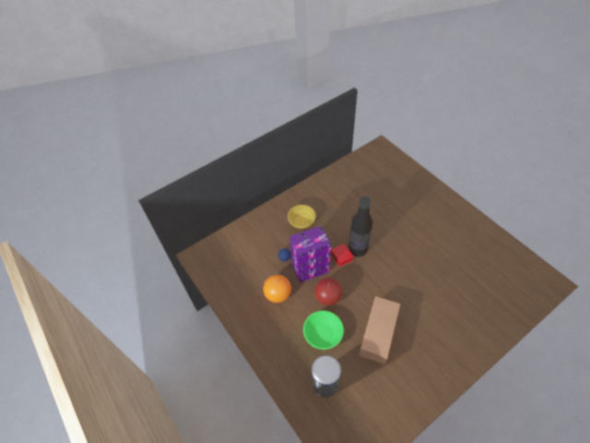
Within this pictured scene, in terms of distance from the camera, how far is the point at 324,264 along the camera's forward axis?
1.214m

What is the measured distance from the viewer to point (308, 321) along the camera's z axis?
3.773 feet

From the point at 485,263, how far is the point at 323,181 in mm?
574

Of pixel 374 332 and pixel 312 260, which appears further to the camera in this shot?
pixel 312 260

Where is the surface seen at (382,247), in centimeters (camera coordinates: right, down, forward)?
(26.6, 8.0, 130.8)

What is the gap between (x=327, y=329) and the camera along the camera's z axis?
1156 mm

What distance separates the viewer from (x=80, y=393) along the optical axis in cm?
81.4

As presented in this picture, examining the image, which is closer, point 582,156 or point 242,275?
point 242,275

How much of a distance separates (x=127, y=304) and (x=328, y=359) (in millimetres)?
1305

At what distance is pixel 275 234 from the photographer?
1352 mm

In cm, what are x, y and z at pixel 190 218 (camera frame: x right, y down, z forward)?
(-36.5, -1.1, 149.7)

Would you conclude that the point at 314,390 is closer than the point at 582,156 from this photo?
Yes

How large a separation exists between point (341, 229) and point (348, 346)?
0.378m

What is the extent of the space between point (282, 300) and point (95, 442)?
0.566m

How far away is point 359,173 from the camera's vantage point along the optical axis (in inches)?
58.66

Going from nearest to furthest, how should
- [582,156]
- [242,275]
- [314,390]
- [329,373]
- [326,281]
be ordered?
[329,373] → [314,390] → [326,281] → [242,275] → [582,156]

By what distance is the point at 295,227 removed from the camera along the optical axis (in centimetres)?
134.1

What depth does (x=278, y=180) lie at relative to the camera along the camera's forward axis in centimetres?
166.9

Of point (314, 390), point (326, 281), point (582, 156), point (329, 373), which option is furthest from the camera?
point (582, 156)

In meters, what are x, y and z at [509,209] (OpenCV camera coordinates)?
(1.104, -0.059, 2.210)

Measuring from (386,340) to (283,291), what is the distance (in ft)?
0.975

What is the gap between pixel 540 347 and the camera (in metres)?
1.785

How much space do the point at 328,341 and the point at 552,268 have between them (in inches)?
27.19
